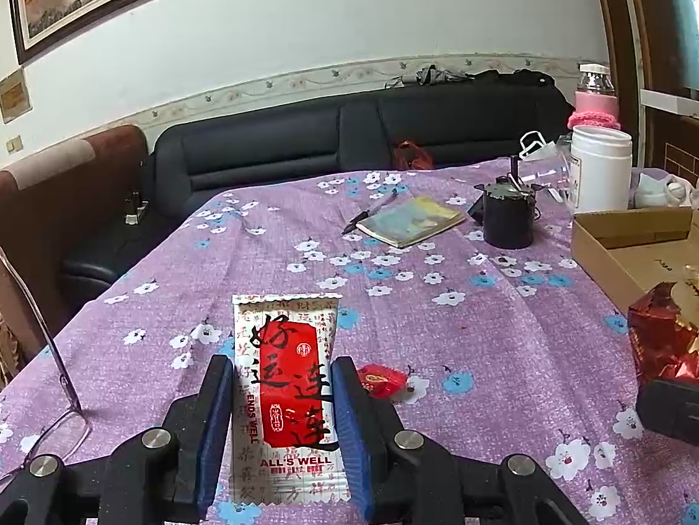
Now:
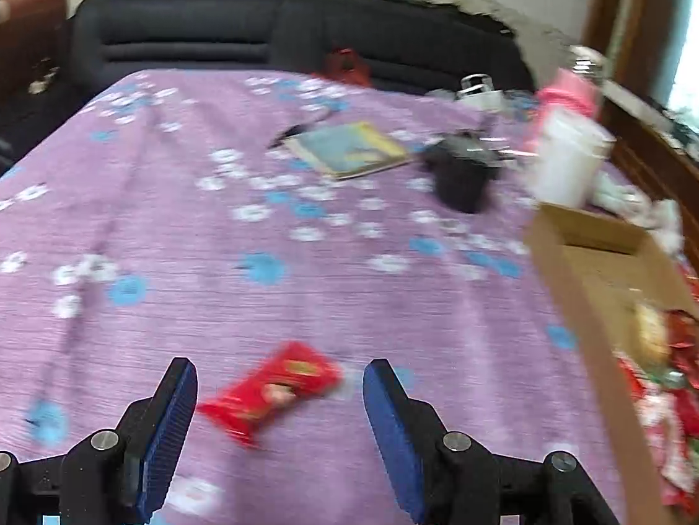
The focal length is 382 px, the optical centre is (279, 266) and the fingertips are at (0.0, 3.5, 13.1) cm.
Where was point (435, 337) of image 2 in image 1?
[494, 346]
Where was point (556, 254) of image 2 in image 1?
[599, 255]
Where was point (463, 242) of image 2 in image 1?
[516, 270]
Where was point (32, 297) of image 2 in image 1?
[152, 358]
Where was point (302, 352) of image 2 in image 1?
[377, 372]
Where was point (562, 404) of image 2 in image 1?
[626, 377]
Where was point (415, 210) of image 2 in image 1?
[472, 256]
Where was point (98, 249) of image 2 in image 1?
[206, 321]
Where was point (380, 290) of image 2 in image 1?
[443, 319]
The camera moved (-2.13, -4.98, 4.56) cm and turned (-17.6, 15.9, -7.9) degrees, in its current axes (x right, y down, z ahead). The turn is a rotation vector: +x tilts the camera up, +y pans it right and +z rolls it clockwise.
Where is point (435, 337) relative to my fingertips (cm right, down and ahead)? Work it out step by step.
Same point in image 1: (494, 346)
Lens distortion: too large to triangulate
Depth ≈ 21.6 cm
Right of the camera ≈ 9.5 cm
Down from the camera ≈ 4.3 cm
Offset = (right, down, depth) - fingertips = (9.5, 4.3, 21.6) - (0.0, 3.5, 13.1) = (9.5, 0.8, 8.5) cm
If I closed now, would that point be between the fingertips? no
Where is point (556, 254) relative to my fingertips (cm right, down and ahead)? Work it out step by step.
Same point in image 1: (599, 255)
Lens distortion: too large to triangulate
Depth ≈ 23.5 cm
Right of the camera ≈ 21.1 cm
Down from the camera ≈ -0.9 cm
Offset = (right, down, depth) - fingertips = (21.1, -0.9, 23.5) - (0.0, 3.5, 13.1) = (21.1, -4.4, 10.4) cm
If I closed now, would that point be between the fingertips? no
